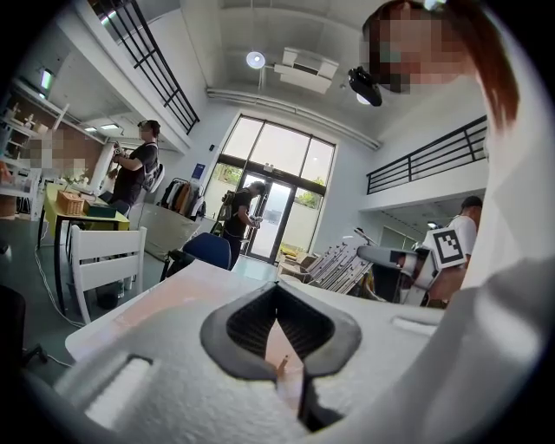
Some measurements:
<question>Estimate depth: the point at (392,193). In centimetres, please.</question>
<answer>Roughly 263.0 cm from the viewpoint.</answer>
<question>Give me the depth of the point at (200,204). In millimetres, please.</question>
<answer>3003 mm.</answer>
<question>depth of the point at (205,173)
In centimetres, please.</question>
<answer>Roughly 335.1 cm from the viewpoint.</answer>
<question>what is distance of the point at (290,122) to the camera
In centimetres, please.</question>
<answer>I'd say 376.6 cm.</answer>
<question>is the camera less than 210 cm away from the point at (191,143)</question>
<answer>No</answer>
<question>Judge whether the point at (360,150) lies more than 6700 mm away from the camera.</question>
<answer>No</answer>
